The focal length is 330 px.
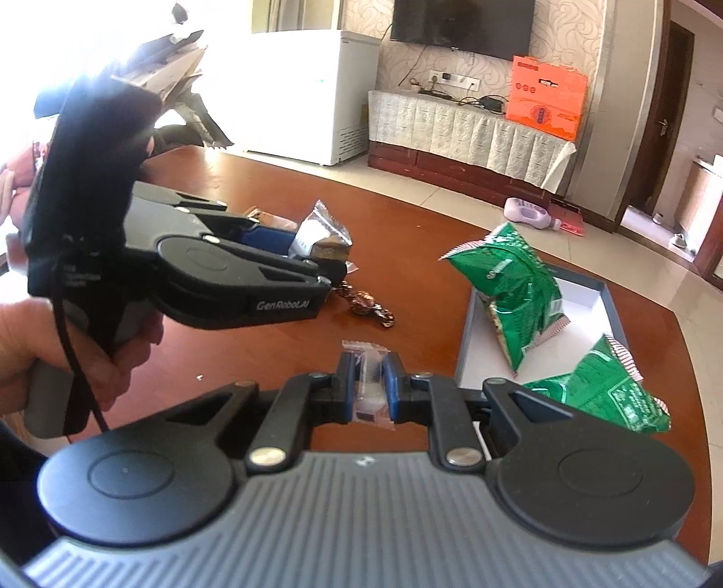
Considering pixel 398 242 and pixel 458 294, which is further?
pixel 398 242

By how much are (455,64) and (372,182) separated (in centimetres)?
101.4

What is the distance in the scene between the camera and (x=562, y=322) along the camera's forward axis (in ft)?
1.02

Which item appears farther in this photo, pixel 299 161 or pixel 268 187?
pixel 299 161

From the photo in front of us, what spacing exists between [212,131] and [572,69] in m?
1.79

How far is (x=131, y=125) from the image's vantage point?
83mm

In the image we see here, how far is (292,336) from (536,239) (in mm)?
1546

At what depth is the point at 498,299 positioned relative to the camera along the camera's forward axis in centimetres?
27.2

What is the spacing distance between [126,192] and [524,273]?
276 millimetres

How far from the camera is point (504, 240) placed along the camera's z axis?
0.990 feet

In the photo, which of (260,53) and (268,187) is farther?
(260,53)

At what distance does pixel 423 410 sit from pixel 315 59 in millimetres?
1987

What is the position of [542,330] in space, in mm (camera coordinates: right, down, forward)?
(156, 48, 271)

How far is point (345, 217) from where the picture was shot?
0.48m

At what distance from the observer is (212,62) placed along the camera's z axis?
174.6 centimetres

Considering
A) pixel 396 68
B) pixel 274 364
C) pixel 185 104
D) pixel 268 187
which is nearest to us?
pixel 274 364

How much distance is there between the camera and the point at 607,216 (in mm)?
1792

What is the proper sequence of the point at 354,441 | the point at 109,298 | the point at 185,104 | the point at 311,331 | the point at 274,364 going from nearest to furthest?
the point at 109,298, the point at 354,441, the point at 274,364, the point at 311,331, the point at 185,104

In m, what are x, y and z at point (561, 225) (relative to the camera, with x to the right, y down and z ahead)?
(1.089, -0.289, 1.661)

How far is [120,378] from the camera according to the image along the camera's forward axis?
133 mm

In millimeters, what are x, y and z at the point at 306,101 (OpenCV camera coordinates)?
(-370, -1031, 1766)

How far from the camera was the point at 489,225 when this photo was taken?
1587 mm

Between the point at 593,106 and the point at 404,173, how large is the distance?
1.31 m
